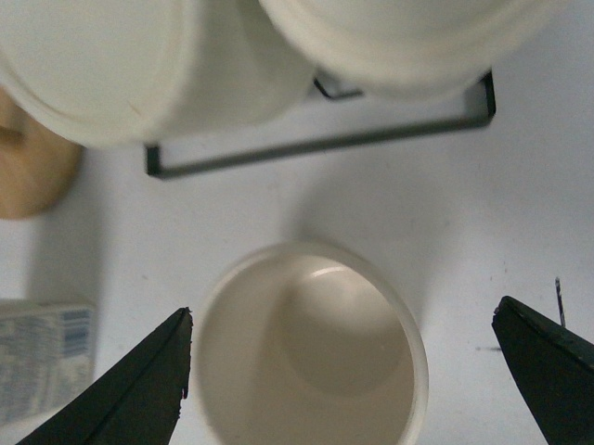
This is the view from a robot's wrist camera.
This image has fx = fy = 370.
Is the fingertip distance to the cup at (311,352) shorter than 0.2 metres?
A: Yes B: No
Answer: A
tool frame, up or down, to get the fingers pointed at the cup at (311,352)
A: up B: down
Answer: B
